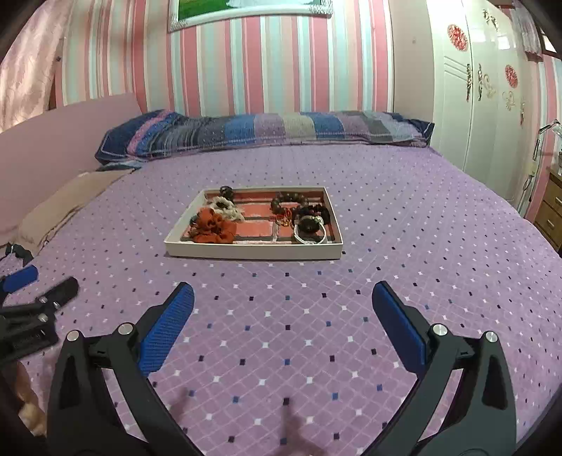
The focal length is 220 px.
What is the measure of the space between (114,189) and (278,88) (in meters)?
1.398

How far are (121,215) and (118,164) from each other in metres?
0.705

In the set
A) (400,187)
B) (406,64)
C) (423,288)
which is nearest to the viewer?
(423,288)

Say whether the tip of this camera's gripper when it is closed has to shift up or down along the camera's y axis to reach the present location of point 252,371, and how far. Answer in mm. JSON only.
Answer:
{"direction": "down", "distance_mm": 136}

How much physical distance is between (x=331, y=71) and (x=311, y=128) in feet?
2.659

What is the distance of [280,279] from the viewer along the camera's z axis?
0.339 m

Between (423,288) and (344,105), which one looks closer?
(423,288)

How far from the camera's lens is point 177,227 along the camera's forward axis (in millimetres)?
430

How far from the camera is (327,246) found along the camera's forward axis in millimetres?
362

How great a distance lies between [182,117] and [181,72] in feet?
1.498

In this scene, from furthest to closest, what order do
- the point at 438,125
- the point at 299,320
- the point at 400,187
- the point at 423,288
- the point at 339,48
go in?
the point at 339,48 → the point at 438,125 → the point at 400,187 → the point at 423,288 → the point at 299,320

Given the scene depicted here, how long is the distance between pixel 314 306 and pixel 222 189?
1.254 feet

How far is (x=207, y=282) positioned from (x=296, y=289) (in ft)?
0.479

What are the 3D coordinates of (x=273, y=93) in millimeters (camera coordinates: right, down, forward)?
(-60, -1044, 1528)

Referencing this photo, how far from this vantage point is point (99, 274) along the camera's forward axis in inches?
13.01

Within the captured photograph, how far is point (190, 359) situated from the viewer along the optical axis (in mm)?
217

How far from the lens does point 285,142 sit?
1.101 m

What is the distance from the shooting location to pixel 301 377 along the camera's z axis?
0.655ft

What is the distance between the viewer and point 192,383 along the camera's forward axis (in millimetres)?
188

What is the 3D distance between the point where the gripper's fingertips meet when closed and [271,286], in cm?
20.9

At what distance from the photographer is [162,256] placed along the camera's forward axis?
39.1 centimetres

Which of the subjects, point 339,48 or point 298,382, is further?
point 339,48

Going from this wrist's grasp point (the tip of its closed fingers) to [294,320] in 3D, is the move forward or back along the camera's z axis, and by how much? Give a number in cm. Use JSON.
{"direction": "forward", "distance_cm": 14.1}

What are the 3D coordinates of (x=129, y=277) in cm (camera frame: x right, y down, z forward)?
(-29.0, 10.4, 33.5)

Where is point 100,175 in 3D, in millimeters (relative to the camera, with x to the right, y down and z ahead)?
(-945, -252, 831)

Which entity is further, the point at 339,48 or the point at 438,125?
the point at 339,48

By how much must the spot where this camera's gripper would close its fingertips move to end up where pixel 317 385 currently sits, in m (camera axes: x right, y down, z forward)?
(0.040, 0.144, 0.060)
